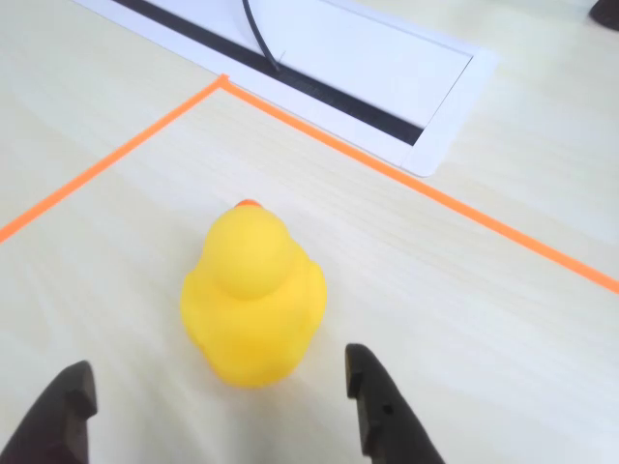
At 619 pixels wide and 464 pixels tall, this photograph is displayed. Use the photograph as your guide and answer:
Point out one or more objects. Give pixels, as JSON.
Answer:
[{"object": "white sheet", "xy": [368, 53]}, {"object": "yellow duck", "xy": [253, 301]}]

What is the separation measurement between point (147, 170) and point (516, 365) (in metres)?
0.267

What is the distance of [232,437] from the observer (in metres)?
0.161

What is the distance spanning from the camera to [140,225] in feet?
0.753

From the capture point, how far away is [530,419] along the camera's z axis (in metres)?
0.159

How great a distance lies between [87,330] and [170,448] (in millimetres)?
79

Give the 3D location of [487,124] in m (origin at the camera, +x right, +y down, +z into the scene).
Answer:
(0.161, -0.101, 0.263)

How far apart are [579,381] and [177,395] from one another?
0.665 ft

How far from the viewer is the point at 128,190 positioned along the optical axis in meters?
0.246

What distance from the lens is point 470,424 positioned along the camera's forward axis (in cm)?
15.9

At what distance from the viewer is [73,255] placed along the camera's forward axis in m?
0.216

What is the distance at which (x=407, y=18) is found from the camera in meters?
0.332

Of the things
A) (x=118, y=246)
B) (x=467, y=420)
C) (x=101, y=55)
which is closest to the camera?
(x=467, y=420)

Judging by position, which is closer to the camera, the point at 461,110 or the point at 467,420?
the point at 467,420

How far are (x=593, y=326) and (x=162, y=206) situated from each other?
0.271 metres

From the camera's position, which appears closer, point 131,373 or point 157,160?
point 131,373

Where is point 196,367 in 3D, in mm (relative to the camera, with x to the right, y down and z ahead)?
(-45, 60, 177)

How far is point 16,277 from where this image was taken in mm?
208
